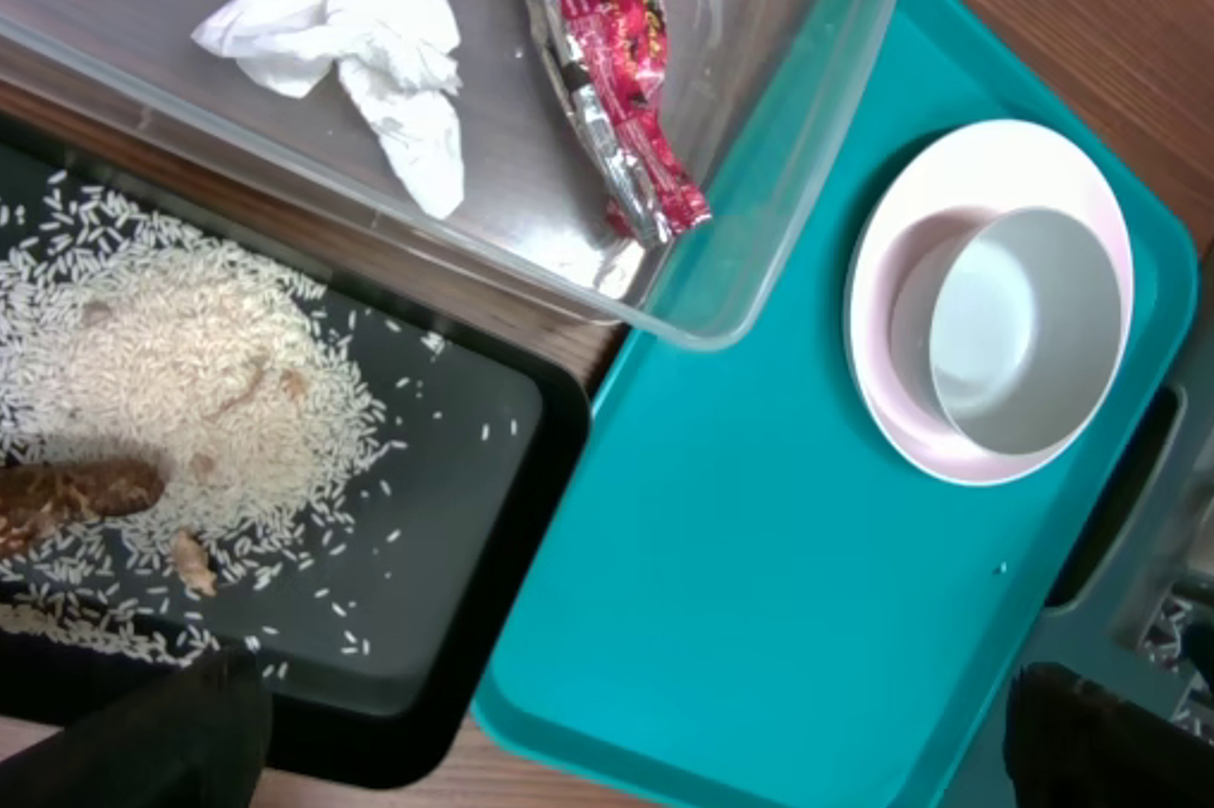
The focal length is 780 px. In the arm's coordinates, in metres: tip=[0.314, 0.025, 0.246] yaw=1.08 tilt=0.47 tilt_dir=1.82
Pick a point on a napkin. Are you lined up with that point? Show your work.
Napkin: pixel (376, 32)
Where the gripper would land: (430, 416)
Error right in the image: about -0.018 m
Error up in the image: about 0.136 m
Image right, in the arm's axes = (cos(yaw), sin(yaw)) = (cos(1.08), sin(1.08)) = (0.471, 0.882)
Image up, in the arm's axes = (-sin(yaw), cos(yaw)) = (-0.882, 0.471)
Move = error right * image right + error up * image up = -0.018 * (0.471, 0.882) + 0.136 * (-0.882, 0.471) = (-0.128, 0.048) m
New position = tip + move = (0.314, 0.025) + (-0.128, 0.048) = (0.186, 0.073) m
Length of the move = sqrt((-0.128)^2 + 0.048^2) = 0.137 m
Lined up (within 0.02 m)? 0.137 >= 0.02, so no
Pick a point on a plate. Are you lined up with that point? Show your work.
Plate: pixel (1002, 166)
Where the gripper would land: (430, 416)
Error right in the image: about 0.284 m
Error up in the image: about 0.119 m
Image right, in the arm's axes = (cos(yaw), sin(yaw)) = (cos(1.08), sin(1.08)) = (0.471, 0.882)
Image up, in the arm's axes = (-sin(yaw), cos(yaw)) = (-0.882, 0.471)
Move = error right * image right + error up * image up = 0.284 * (0.471, 0.882) + 0.119 * (-0.882, 0.471) = (0.029, 0.307) m
New position = tip + move = (0.314, 0.025) + (0.029, 0.307) = (0.343, 0.332) m
Length of the move = sqrt(0.029^2 + 0.307^2) = 0.308 m
Lined up (within 0.02 m)? 0.308 >= 0.02, so no
